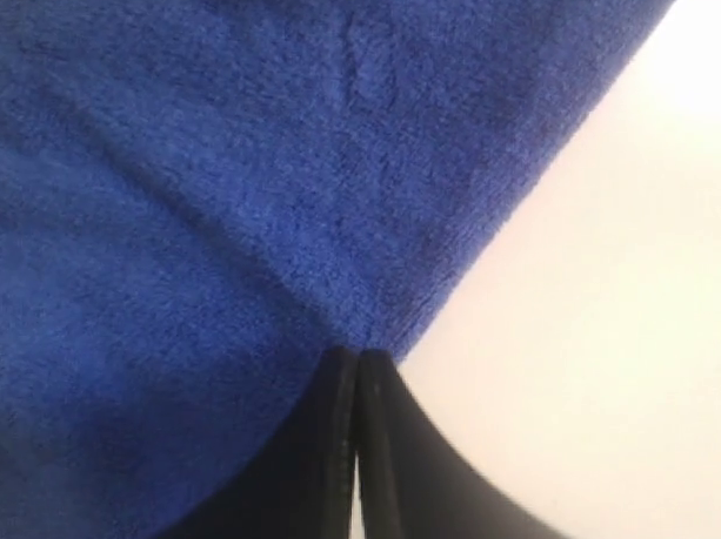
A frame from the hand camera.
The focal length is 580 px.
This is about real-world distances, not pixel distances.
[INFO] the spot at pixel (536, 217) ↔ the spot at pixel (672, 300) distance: 2.0 in
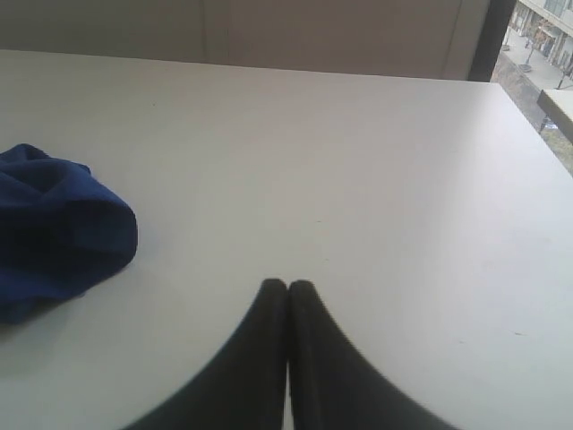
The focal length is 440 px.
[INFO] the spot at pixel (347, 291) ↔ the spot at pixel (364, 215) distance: 3.9 in
